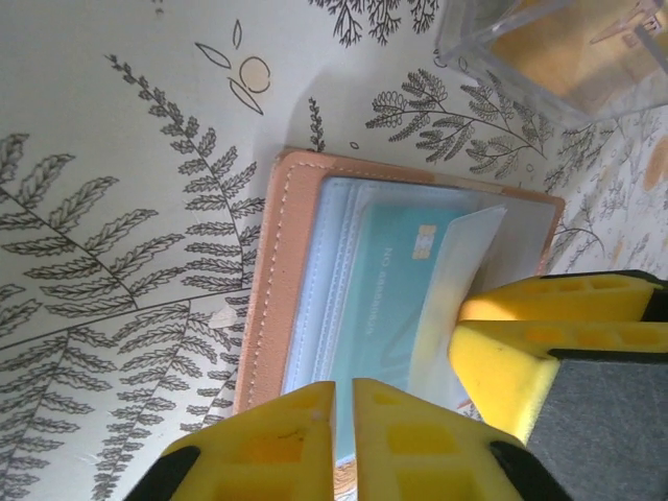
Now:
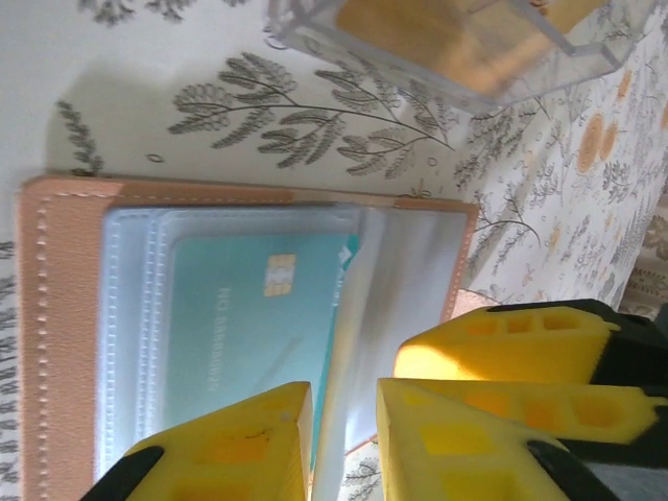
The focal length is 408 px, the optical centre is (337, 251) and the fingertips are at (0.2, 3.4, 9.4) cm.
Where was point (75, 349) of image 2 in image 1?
[288, 286]
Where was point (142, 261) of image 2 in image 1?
[341, 220]
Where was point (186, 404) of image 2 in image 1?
[350, 342]
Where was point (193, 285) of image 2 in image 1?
[370, 243]
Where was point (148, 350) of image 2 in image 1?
[335, 292]
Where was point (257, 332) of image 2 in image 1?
[402, 288]
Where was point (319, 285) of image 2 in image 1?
[447, 255]
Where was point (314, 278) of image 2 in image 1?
[444, 248]
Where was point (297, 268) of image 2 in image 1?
[435, 238]
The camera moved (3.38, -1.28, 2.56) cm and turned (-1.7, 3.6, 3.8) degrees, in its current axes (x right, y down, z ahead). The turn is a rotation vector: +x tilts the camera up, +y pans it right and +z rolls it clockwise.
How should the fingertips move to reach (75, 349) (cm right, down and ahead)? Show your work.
Same point in image 1: (288, 286)
Lens distortion: small
Without the rotation = (288, 286) rotated by (1.7, -3.6, -3.8) degrees = (264, 278)
Disparity in x = 264 - 75 = 189 px
Pixels from centre = 264 - 337 = -73 px
Depth = (focal length * move right - pixels from centre * move ahead) / disparity = (408 * 3.38 - (-73) * 2.56) / 189 = (1379.04 - (-186.88)) / 189 = 1565.92 / 189 = 8.3 cm
Right of the camera = (x - centre x) * depth / focal length = (75 - 337) * 8.3 / 408 = -5.3 cm
Down from the camera = (y - centre y) * depth / focal length = (349 - 251) * 8.3 / 408 = 2.0 cm
Offset = (right, down, depth) - fingertips = (-5.3, 2.0, 8.3) - (0.2, 3.4, 9.4) = (-5.5, -1.4, -1.1) cm
Would closing now pinch that exact spot? no
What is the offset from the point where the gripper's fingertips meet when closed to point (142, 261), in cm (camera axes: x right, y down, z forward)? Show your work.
Same point in image 1: (341, 220)
Lens distortion: small
Without the rotation = (341, 220) rotated by (1.7, -3.6, -3.8) degrees = (313, 208)
Disparity in x = 313 - 142 = 171 px
Pixels from centre = 313 - 337 = -24 px
Depth = (focal length * move right - pixels from centre * move ahead) / disparity = (408 * 3.38 - (-24) * 2.56) / 171 = (1379.04 - (-61.44)) / 171 = 1440.48 / 171 = 8.4 cm
Right of the camera = (x - centre x) * depth / focal length = (142 - 337) * 8.4 / 408 = -4.0 cm
Down from the camera = (y - centre y) * depth / focal length = (261 - 251) * 8.4 / 408 = 0.2 cm
Offset = (right, down, depth) - fingertips = (-4.0, 0.2, 8.4) - (0.2, 3.4, 9.4) = (-4.2, -3.2, -1.0) cm
Would closing now pinch that exact spot? no
